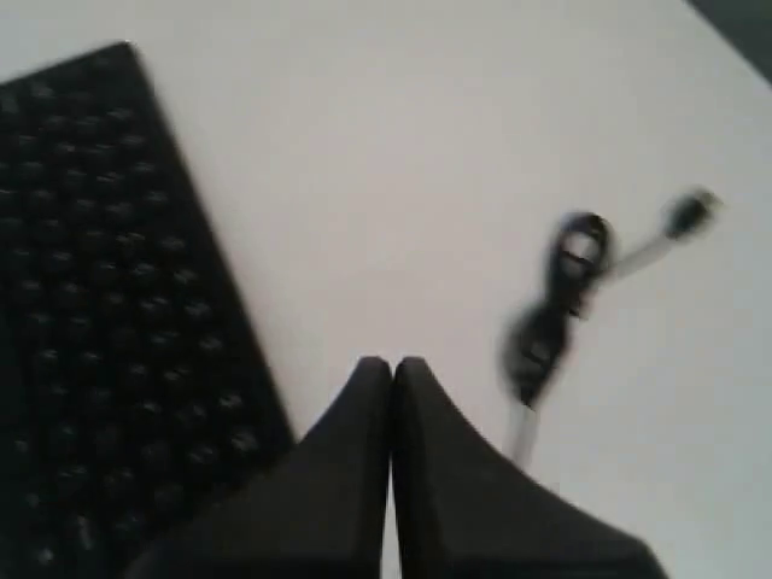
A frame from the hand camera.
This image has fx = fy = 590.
Is the keyboard at (140, 407) inside 26 centimeters of the manipulator's finger tips?
Options: No | Yes
-> Yes
